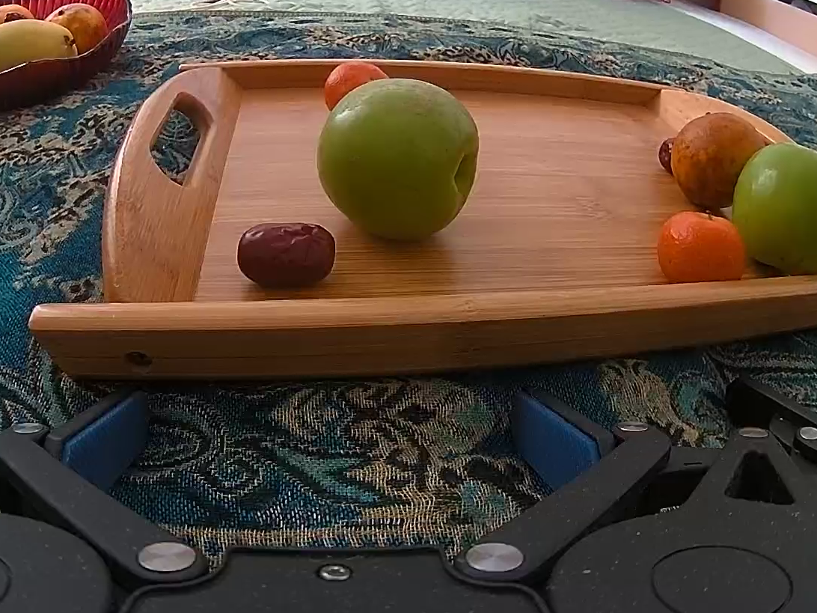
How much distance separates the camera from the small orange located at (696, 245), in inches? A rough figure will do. 7 in
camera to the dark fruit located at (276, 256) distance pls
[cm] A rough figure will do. 17 cm
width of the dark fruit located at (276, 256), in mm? 20 mm
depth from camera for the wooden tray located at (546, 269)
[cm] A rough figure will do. 20 cm
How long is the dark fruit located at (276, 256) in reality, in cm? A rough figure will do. 3 cm
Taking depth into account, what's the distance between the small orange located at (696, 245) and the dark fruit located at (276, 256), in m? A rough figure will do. 0.15 m
